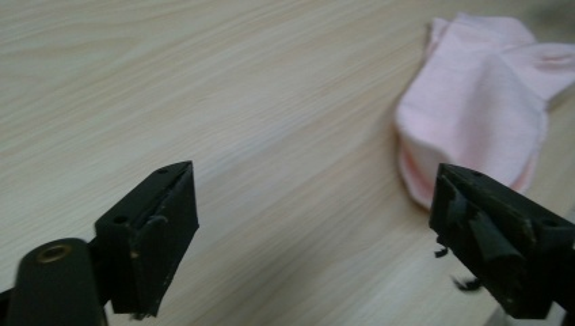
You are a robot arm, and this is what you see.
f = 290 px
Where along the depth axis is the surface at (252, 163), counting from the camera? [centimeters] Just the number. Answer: 15.5
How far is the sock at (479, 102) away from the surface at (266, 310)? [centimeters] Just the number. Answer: 17.2
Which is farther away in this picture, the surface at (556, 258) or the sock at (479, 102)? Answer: sock at (479, 102)
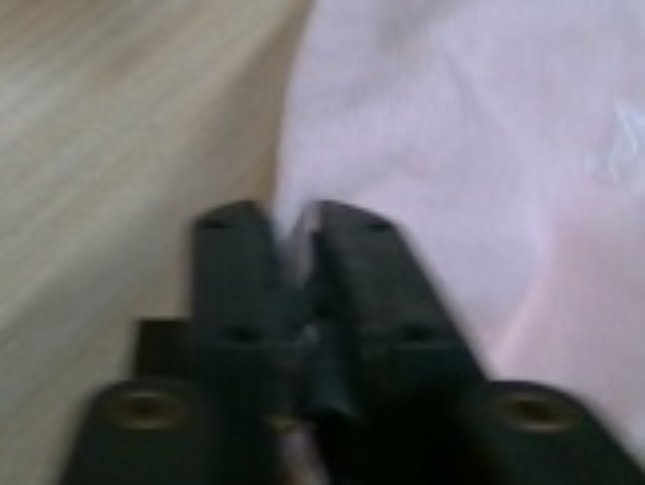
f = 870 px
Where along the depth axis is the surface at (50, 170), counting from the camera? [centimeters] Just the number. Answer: 11.7
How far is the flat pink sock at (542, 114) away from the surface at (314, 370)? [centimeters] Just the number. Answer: 6.7
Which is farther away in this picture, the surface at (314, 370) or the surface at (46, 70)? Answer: surface at (46, 70)
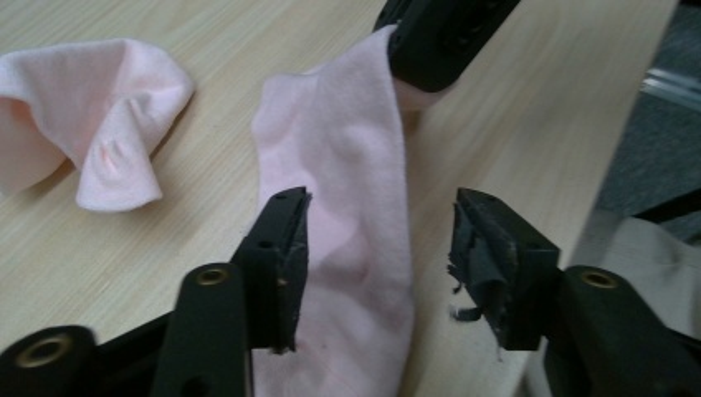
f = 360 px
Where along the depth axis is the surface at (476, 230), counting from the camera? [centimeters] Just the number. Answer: 8.2
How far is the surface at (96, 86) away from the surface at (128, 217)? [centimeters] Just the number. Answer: 6.1
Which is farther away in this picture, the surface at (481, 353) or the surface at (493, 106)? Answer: surface at (493, 106)
